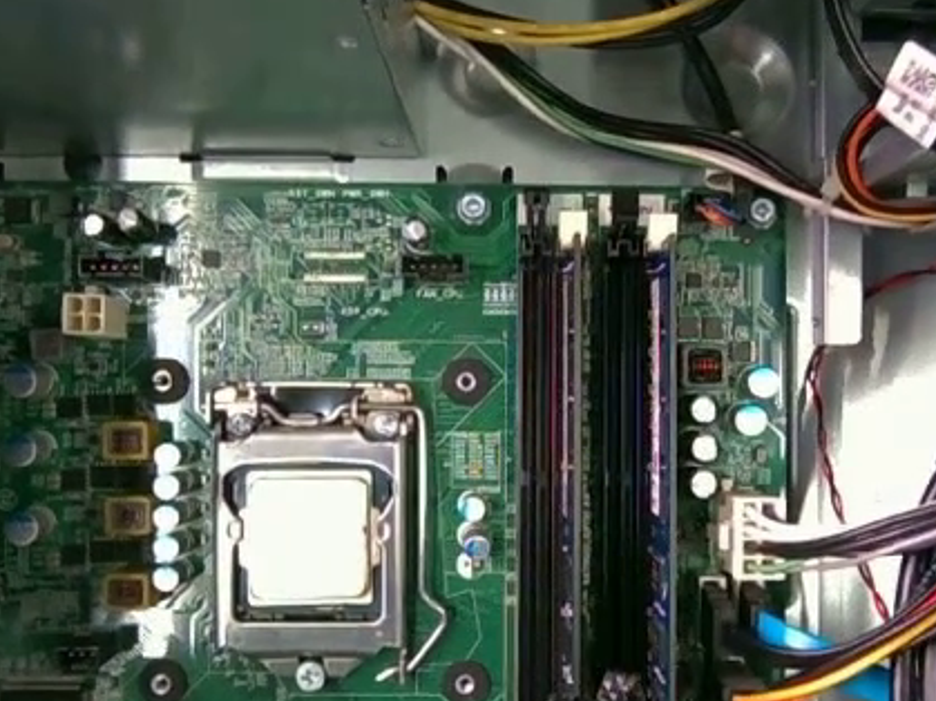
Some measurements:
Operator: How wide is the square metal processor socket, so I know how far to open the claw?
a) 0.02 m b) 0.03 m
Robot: b
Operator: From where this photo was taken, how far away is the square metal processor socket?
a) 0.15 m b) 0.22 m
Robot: b
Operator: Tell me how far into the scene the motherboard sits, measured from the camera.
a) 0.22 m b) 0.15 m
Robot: a
